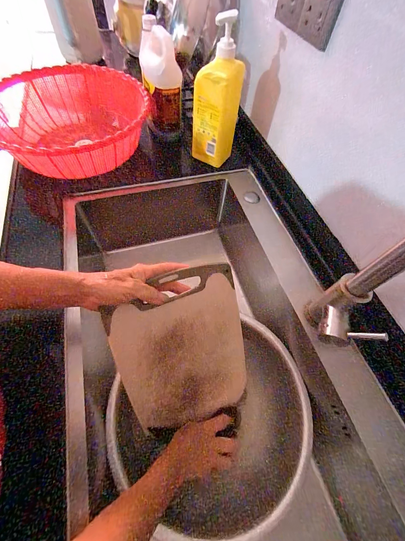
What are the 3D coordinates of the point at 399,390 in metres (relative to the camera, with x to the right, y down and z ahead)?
(0.294, 0.174, 0.388)

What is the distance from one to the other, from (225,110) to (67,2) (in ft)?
2.55

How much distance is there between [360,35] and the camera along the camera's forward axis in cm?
34.5

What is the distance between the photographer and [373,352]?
40.7 centimetres

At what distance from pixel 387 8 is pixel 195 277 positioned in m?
0.47

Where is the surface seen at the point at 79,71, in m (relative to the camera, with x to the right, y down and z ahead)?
(-0.315, -0.515, 0.610)

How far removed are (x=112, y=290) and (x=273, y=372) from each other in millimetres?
371

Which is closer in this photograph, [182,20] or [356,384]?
[356,384]

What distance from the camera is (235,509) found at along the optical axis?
0.42m

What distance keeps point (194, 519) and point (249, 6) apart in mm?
1195

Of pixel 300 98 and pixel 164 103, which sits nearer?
pixel 300 98

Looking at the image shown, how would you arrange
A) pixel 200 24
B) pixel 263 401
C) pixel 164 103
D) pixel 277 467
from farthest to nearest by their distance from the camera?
1. pixel 200 24
2. pixel 164 103
3. pixel 263 401
4. pixel 277 467

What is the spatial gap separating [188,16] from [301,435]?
1004 millimetres

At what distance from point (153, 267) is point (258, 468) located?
0.38 m

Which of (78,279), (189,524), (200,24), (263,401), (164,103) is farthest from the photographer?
(200,24)

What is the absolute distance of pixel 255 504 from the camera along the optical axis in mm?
420

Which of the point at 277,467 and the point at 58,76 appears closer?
the point at 277,467

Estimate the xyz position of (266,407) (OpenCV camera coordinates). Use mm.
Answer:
(123, 256, 508)

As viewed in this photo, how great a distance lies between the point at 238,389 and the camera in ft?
1.70

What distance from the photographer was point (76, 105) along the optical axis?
0.67 m

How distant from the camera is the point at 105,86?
0.62 m

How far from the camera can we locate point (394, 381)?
15.43 inches

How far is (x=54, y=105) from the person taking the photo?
674mm
